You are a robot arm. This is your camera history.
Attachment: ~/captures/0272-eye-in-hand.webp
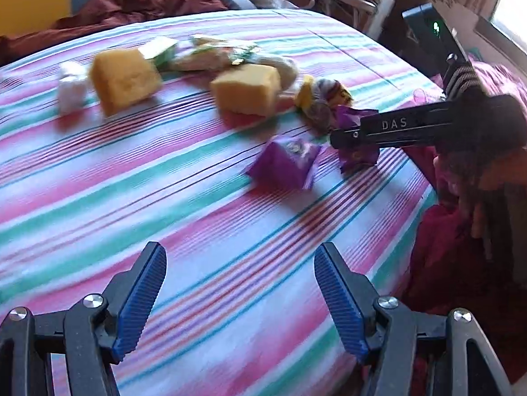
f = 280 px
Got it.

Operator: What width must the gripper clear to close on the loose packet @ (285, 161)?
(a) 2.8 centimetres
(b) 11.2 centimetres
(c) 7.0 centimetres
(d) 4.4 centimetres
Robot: (d) 4.4 centimetres
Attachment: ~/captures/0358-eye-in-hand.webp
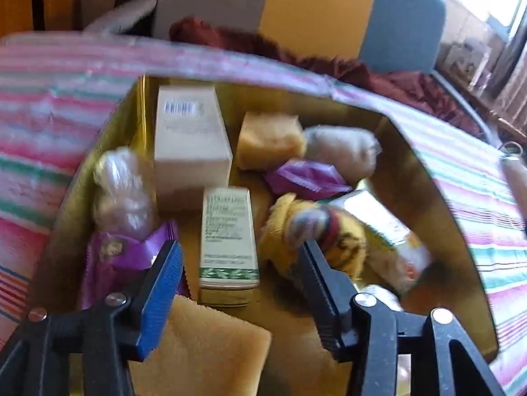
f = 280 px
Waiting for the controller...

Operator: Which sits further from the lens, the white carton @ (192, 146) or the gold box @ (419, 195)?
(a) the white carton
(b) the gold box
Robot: (b) the gold box
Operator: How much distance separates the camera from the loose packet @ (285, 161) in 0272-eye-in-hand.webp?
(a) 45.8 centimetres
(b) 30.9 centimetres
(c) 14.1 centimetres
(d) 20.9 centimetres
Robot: (d) 20.9 centimetres
